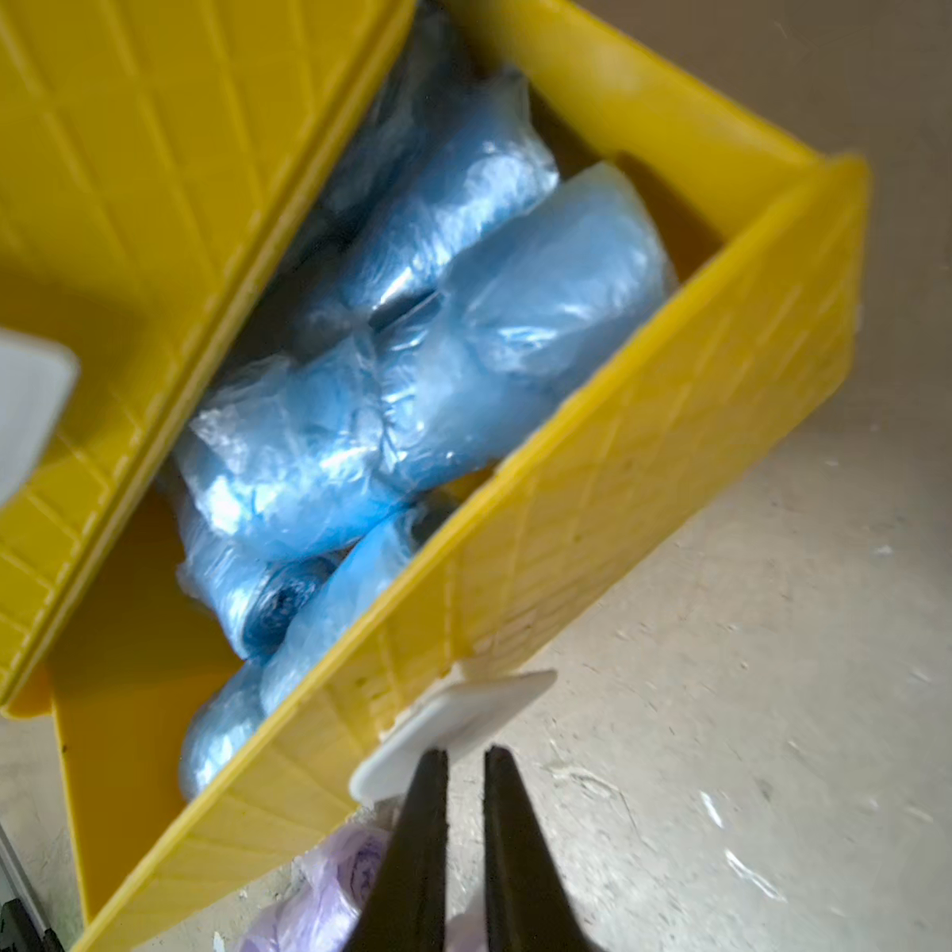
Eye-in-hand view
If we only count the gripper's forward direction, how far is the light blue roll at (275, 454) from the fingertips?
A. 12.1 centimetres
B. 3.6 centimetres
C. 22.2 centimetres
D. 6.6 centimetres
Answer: B
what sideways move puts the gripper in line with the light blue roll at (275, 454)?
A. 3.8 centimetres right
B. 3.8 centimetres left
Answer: B
